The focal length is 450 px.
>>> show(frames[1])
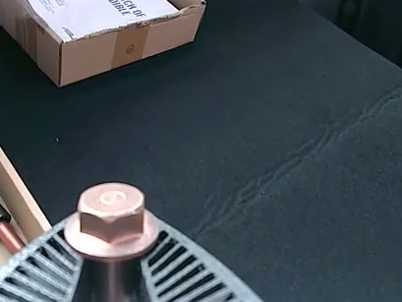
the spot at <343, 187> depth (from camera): 44.4 centimeters
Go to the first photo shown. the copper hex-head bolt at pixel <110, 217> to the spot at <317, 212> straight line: 33.7 centimeters
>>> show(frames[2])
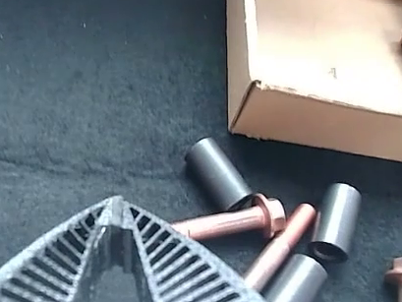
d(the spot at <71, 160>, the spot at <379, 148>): 16.4 centimeters
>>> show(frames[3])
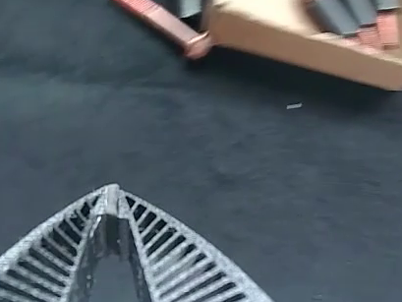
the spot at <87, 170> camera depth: 25.5 centimeters
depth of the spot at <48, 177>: 24.8 centimeters
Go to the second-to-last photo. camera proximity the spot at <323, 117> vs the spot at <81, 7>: the spot at <323, 117>
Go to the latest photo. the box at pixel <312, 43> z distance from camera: 27.2 centimeters
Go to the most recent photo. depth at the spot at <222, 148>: 28.2 centimeters
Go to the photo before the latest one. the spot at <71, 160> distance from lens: 21.0 centimeters
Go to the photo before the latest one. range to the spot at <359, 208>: 22.6 centimeters
